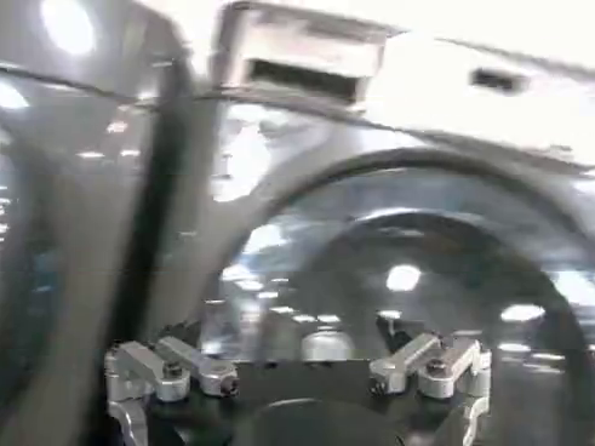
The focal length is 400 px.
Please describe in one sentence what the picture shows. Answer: The picture shows a slightly blurred, close view of what appear to be front-loading laundry machines with glossy round doors, with a gripper's metallic jaws visible at the bottom edge.
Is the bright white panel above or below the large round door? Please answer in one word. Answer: Above
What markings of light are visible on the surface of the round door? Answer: Bright white reflected spots
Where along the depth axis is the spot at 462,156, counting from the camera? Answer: Approximately 18.6 inches
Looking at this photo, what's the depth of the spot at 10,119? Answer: Approximately 18.2 inches
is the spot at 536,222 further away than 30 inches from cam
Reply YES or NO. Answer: NO
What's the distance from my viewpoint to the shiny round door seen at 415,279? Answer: Approximately 19.0 inches
